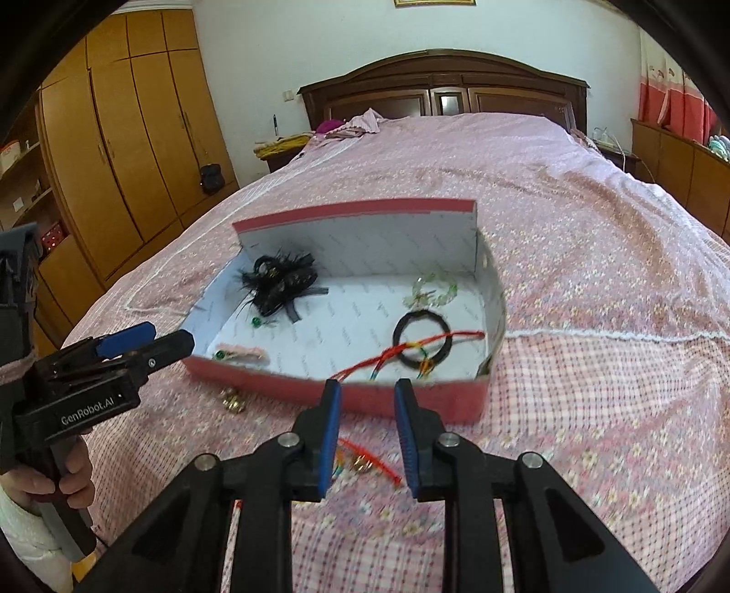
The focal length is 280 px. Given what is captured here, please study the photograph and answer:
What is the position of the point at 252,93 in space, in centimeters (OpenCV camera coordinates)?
(-92.1, -181.1, 160.0)

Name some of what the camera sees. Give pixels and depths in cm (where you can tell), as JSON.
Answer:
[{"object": "red cord bracelet", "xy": [365, 461]}, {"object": "red box", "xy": [447, 400], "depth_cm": 14.7}, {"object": "black ring", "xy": [422, 338]}]

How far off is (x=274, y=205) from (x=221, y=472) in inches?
25.71

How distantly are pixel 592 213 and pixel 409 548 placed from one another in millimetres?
506

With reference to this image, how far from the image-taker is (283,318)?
0.28m

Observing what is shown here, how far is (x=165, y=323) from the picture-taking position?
324mm

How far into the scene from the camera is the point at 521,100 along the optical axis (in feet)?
3.87

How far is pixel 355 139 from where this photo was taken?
1246 mm

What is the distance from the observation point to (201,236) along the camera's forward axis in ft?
1.83

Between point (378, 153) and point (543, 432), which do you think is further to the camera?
point (378, 153)

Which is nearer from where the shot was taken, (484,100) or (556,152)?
(556,152)

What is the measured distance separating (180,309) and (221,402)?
0.21m

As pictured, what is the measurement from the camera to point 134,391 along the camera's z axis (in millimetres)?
101

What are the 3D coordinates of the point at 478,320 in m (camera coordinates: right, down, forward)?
(0.095, 0.004, 0.222)

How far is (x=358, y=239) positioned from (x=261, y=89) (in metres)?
2.31

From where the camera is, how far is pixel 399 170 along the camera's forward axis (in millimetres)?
611

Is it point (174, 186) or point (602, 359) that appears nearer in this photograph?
point (602, 359)

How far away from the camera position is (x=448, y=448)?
71mm
